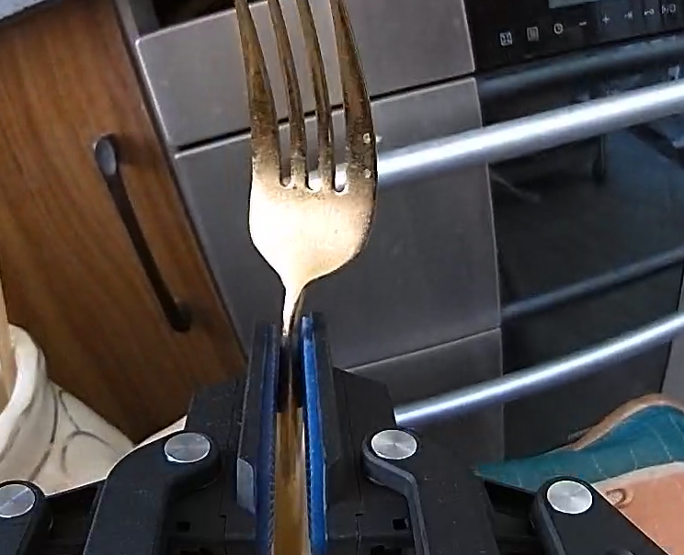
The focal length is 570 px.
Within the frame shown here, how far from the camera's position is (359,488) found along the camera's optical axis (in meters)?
0.08

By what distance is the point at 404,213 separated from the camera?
0.39 metres

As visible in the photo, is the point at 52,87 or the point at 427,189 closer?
the point at 52,87

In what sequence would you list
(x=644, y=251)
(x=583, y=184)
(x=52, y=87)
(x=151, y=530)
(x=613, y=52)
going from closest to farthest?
(x=151, y=530), (x=52, y=87), (x=613, y=52), (x=583, y=184), (x=644, y=251)

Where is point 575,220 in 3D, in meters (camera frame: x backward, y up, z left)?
(-0.412, 0.040, -0.181)

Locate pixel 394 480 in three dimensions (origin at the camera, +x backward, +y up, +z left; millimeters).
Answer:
(-79, -30, -8)

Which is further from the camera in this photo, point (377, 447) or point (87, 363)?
point (87, 363)

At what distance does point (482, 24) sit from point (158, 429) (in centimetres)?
41.4

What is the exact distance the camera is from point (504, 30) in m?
0.33

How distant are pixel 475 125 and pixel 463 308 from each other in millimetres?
151

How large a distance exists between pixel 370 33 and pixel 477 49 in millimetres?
71

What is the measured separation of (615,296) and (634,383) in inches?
4.96

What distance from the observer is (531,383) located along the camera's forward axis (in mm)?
444

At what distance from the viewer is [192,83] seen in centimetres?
31.8

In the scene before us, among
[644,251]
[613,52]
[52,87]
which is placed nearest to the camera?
[52,87]

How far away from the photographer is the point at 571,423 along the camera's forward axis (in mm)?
531

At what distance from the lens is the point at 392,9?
12.23 inches

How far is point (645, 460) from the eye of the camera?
23.4cm

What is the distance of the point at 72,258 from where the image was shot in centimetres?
37.1

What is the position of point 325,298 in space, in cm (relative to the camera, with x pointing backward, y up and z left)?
(-41.8, -1.5, 1.2)

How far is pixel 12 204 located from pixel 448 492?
1.213 ft

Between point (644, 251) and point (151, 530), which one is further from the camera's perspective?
point (644, 251)

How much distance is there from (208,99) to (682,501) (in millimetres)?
339
